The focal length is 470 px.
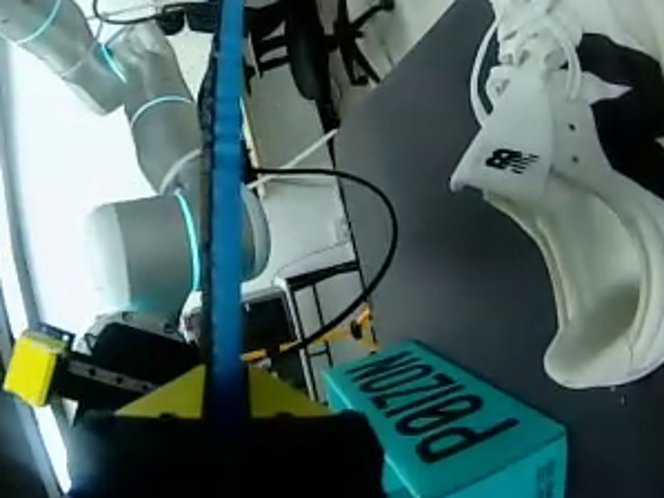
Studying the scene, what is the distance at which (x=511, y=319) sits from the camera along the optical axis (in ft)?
1.524

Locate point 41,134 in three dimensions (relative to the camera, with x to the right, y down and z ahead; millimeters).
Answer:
(-2063, -810, 2819)

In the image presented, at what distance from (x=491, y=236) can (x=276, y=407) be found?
42.1 cm

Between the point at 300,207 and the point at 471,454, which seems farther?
the point at 300,207

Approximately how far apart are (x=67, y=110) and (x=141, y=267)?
3120mm

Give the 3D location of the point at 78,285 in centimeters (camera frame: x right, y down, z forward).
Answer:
(-175.8, 29.0, 295.0)

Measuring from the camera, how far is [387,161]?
2.306 feet

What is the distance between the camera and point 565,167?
0.190 meters

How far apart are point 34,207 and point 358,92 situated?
94.59 inches

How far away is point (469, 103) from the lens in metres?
0.442

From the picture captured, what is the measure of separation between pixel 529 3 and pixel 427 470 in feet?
1.221

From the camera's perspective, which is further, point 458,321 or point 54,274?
point 54,274

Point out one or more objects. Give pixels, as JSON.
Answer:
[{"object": "insole", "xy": [223, 190]}]

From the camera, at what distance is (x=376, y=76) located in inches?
90.18

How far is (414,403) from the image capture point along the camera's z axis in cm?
53.2

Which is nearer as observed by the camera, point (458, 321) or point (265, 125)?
point (458, 321)

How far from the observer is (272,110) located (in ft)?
10.952

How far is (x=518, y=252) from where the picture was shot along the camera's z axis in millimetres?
428
